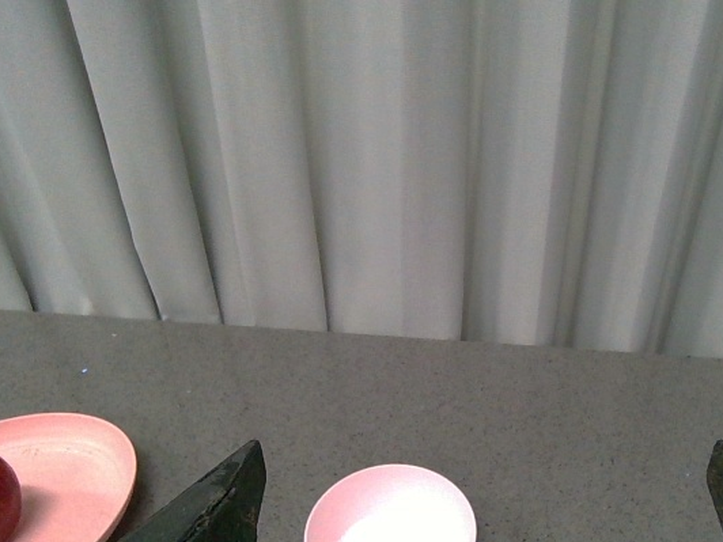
What's the camera's distance to the pale-pink bowl at (390, 535)?
Options: 89.0 cm | 366.5 cm | 180.7 cm | 43.9 cm
43.9 cm
What's the lateral misalignment of the pale-pink bowl at (390, 535) relative to the jaws?
Options: right 4.2 cm | left 4.2 cm
left 4.2 cm
